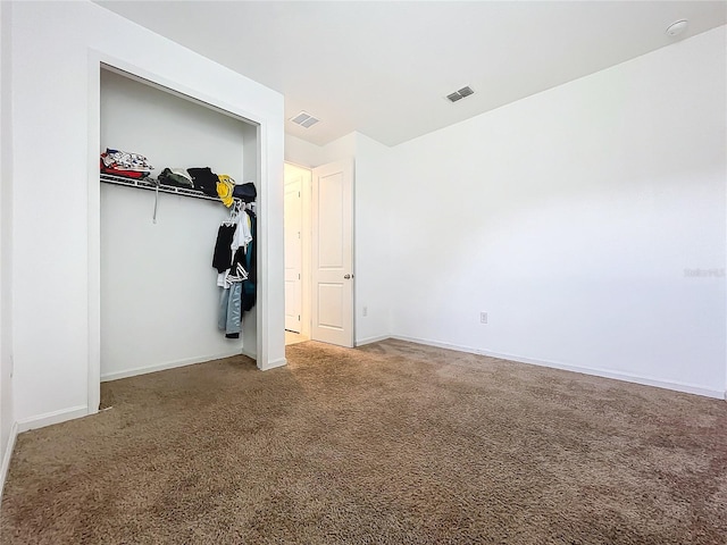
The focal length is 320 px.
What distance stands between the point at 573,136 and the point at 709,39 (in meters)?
0.98

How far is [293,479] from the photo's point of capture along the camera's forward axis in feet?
4.49

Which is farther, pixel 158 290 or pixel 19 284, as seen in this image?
pixel 158 290

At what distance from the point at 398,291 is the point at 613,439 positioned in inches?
113

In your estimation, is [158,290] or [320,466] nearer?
[320,466]

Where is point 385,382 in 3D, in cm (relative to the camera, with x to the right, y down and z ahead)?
(18, 90, 264)

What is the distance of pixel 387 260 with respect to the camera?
14.6ft

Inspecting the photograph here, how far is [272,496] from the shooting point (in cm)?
126

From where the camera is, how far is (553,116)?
3080 millimetres

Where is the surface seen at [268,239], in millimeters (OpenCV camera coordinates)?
(-876, -309, 2965)

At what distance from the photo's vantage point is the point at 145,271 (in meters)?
2.90

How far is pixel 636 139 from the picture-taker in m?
2.66

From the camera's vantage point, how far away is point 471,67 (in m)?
2.77

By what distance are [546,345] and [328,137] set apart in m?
3.48

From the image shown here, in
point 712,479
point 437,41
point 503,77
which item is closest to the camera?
point 712,479

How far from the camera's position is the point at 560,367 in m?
3.01

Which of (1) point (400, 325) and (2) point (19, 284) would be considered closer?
(2) point (19, 284)

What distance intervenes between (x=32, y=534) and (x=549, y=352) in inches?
139

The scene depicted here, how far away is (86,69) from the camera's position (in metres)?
2.01

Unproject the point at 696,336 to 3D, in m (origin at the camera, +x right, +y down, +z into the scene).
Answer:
(2.49, 0.48, 2.40)

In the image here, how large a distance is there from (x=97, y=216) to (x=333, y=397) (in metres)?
1.95

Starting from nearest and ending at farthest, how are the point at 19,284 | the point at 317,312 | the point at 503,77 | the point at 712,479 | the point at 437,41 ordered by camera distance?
1. the point at 712,479
2. the point at 19,284
3. the point at 437,41
4. the point at 503,77
5. the point at 317,312

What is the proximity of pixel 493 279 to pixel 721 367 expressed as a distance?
1.76 m
